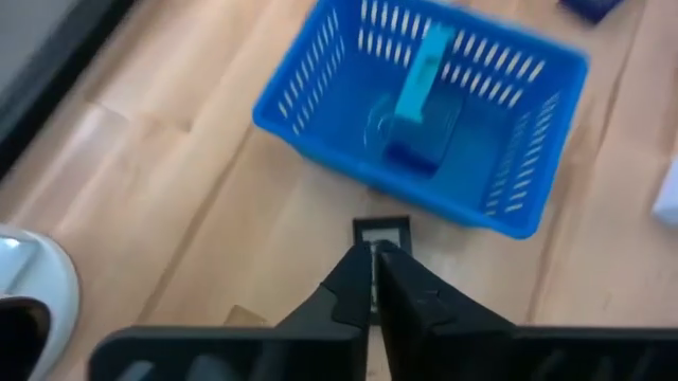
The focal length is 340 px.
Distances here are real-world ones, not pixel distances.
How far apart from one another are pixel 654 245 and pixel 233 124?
0.285 metres

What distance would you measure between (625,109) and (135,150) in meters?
0.345

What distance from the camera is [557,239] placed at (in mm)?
215

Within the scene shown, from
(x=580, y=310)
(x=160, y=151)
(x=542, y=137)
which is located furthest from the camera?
(x=160, y=151)

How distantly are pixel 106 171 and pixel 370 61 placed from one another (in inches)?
7.91

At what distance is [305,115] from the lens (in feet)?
0.734

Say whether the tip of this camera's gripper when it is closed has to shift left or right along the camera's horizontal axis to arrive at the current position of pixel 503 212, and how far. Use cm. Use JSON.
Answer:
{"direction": "right", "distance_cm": 7.8}

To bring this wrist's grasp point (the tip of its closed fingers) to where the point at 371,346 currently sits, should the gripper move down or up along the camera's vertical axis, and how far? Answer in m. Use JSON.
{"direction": "down", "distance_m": 0.071}

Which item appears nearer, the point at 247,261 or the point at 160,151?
the point at 247,261

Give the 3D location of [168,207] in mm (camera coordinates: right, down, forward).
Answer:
(-116, 10, 229)

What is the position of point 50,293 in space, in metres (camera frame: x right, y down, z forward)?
(-0.178, 0.061, 0.207)

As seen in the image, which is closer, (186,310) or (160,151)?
(186,310)

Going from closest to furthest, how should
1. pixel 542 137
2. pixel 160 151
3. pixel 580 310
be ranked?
1. pixel 542 137
2. pixel 580 310
3. pixel 160 151

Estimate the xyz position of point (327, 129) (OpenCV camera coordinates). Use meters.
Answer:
(-0.010, -0.044, 0.235)

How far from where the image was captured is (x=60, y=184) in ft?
0.775

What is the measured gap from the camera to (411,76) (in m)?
0.192

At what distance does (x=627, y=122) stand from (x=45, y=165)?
0.408m

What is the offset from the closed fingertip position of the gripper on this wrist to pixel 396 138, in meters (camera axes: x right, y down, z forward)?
(0.024, -0.054, 0.106)

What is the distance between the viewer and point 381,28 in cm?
22.0

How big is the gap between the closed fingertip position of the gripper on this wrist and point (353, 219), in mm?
111

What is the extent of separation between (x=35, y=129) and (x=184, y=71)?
0.113 meters

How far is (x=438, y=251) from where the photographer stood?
8.50 inches

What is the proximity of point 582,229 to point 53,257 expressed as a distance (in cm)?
33.4

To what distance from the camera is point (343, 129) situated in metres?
0.235

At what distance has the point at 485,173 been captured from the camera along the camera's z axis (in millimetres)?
223

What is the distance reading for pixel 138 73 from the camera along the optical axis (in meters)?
0.256
